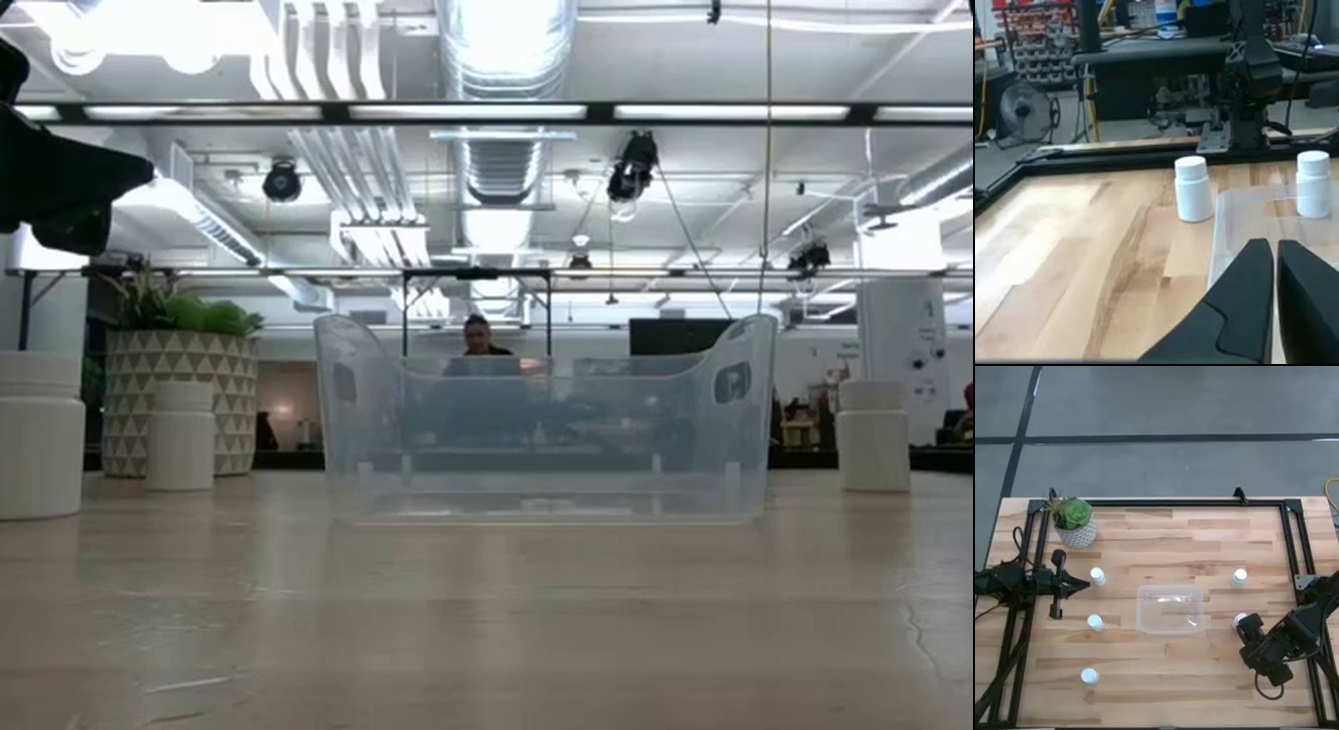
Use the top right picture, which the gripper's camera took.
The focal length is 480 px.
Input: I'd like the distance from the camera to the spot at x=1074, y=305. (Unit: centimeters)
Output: ~45.2 cm
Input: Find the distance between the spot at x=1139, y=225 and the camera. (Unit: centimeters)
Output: ~58.2 cm
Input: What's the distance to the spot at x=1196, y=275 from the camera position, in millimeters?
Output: ~470 mm
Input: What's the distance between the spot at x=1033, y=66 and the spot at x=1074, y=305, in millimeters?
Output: ~3663 mm
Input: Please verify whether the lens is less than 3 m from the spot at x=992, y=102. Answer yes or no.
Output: no
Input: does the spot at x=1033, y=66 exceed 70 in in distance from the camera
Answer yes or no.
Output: yes
